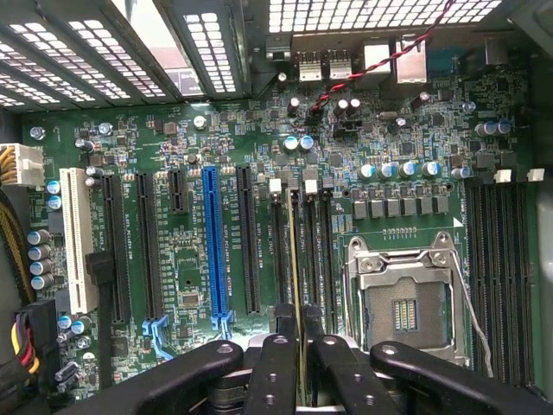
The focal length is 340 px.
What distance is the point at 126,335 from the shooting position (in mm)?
213

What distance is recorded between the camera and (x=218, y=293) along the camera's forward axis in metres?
0.206

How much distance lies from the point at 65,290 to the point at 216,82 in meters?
0.157

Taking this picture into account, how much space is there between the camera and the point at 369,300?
0.700 feet

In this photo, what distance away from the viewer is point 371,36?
18.2 cm

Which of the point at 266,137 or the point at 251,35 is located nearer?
the point at 251,35

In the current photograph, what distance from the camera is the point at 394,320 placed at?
214mm

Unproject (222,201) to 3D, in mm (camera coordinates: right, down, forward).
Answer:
(-33, -6, 213)

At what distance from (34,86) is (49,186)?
0.196ft

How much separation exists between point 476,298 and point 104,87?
252 millimetres

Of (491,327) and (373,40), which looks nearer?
(373,40)

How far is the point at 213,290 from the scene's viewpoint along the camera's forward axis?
20.3 centimetres

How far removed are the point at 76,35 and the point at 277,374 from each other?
136mm

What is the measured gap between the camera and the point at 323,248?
213mm

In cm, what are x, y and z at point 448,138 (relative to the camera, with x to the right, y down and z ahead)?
(11.0, -4.7, 21.6)

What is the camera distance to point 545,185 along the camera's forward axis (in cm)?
21.3

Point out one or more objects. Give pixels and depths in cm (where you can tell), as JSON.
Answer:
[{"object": "ram", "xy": [294, 259]}, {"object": "open processor socket", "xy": [405, 303], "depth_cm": 21.5}, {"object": "motherboard", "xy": [172, 259], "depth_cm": 21.3}]

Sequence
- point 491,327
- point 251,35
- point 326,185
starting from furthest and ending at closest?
point 491,327
point 326,185
point 251,35
